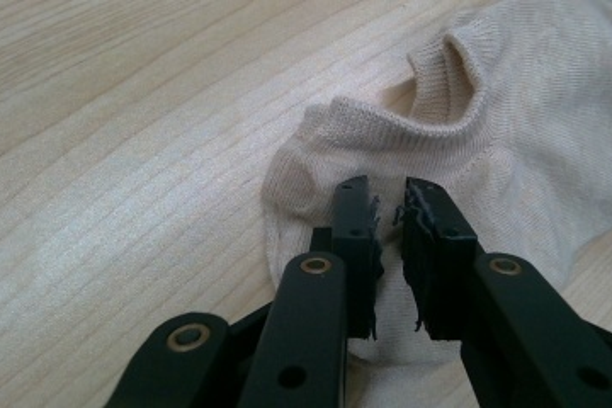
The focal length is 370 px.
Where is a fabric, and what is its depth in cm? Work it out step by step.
Position in the image: (556, 126)
Edge pixels: (415, 53), (567, 278)
Apparent span = sqrt((567 - 415)**2 + (278 - 53)**2) = 272 px
True span ~ 8.3 cm
Distance = focal length * true span / apparent span = 370 * 8.3 / 272 = 11.3 cm
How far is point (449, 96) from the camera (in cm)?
10.3
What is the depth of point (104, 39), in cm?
10.6
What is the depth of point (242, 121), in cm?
11.0
